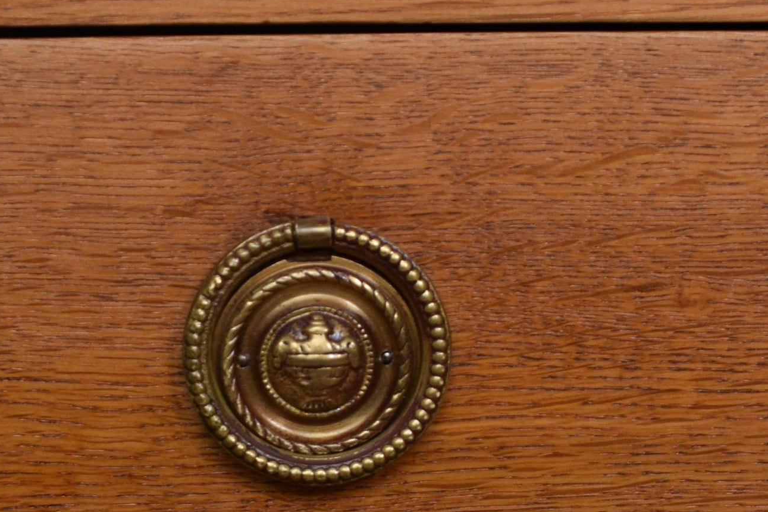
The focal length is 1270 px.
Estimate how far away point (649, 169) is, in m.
0.257
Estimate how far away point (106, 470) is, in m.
0.261
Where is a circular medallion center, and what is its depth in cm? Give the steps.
Position in the image: (317, 361)
Edge pixels: (261, 370), (371, 352)
Size in the image = sqrt((371 - 261)^2 + (370 - 352)^2) = 111 px
Actual size: about 2.2 cm
Depth = focal length * actual size / size in the image = 1270 * 2.2 / 111 = 25.2 cm
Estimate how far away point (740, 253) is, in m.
0.260
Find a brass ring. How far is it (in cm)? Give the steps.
Position in the image: (316, 352)
Edge pixels: (187, 324), (445, 378)
Size in the image = sqrt((445 - 187)^2 + (378 - 324)^2) = 264 px
Actual size: about 5.3 cm
Depth = focal length * actual size / size in the image = 1270 * 5.3 / 264 = 25.5 cm
